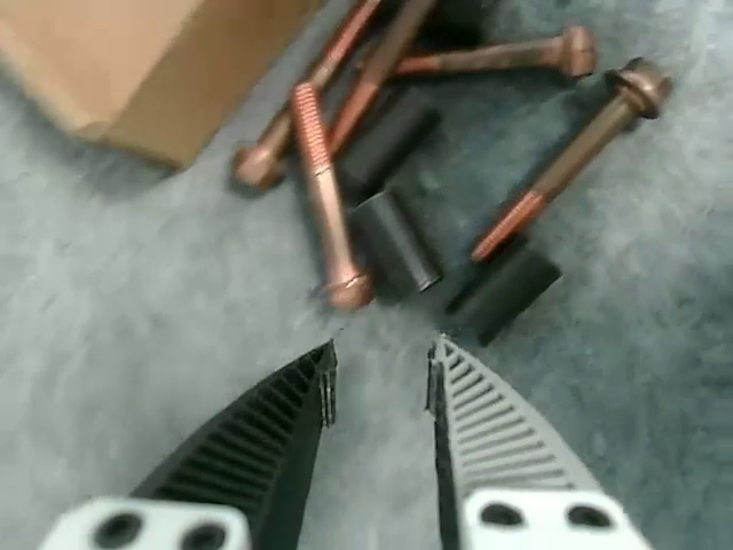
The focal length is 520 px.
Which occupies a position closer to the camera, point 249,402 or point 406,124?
point 249,402

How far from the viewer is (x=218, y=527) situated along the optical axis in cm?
7.2

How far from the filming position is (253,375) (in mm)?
196

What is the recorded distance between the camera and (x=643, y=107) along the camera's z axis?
0.500 feet

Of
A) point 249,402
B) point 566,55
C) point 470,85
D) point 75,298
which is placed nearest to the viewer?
point 249,402

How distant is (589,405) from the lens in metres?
0.167

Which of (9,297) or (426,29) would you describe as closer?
(426,29)

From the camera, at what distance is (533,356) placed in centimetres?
17.1

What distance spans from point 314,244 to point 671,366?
124 millimetres

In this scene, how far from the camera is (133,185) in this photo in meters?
0.210

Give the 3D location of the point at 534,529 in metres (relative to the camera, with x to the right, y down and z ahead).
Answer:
(0.024, 0.036, 0.073)

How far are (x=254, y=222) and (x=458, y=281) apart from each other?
80mm

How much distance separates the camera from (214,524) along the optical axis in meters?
0.072

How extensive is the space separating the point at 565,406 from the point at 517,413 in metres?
0.079

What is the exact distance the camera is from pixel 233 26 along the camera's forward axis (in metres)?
0.163

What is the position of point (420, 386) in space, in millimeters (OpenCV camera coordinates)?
(19, 39, 181)

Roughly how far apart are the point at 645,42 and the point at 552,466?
0.142 metres

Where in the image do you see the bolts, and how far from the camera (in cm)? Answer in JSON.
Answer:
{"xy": [323, 195], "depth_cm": 17.6}
